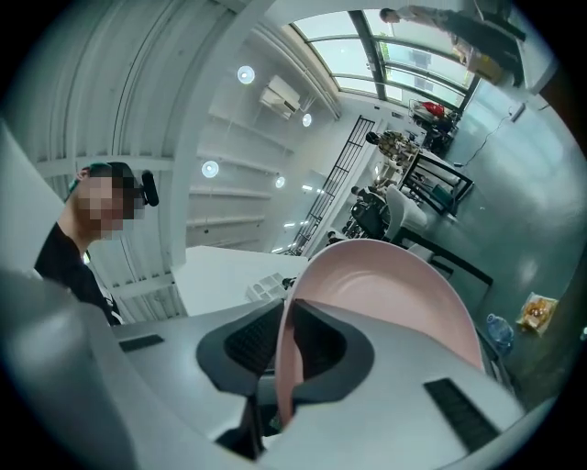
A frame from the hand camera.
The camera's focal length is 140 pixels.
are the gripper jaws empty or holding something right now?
They're holding the rim of a pink dish.
The plate at (384, 285) closer than the point at (350, 130)? Write 1 for yes and 0 for no.
1
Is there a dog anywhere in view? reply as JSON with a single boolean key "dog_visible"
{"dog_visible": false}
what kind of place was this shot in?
It looks like a workshop or lab space with a high white ceiling, hanging lights and big windows.
If I'm looking through this camera, how far away is the point at (344, 200)? Use feet. Roughly is fine.
About 16 feet.
